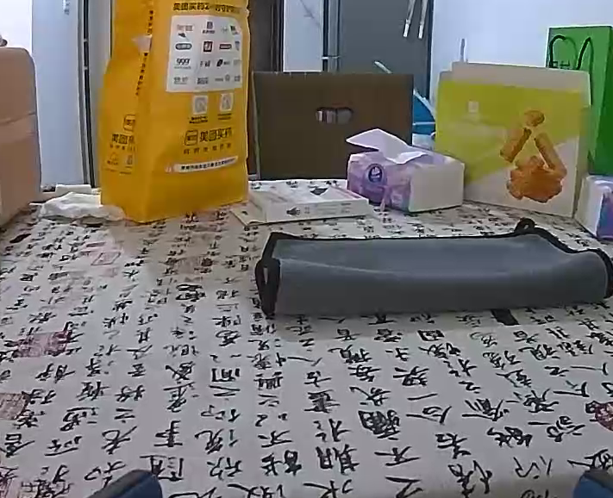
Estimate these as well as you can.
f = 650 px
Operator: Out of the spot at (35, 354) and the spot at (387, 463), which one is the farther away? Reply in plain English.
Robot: Of the spot at (35, 354) and the spot at (387, 463), the one sitting further away is the spot at (35, 354).
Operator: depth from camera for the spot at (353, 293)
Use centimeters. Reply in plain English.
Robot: From the lens, the spot at (353, 293) is about 48.3 cm away.
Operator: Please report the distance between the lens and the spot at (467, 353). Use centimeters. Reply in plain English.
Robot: Along the camera's viewing axis, the spot at (467, 353) is 42.2 cm out.
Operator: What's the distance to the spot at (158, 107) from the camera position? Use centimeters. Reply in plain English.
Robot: The spot at (158, 107) lies at roughly 75.2 cm from the camera.
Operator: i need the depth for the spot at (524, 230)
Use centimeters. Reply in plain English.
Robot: From the viewpoint of this photo, the spot at (524, 230) is 66.3 cm away.
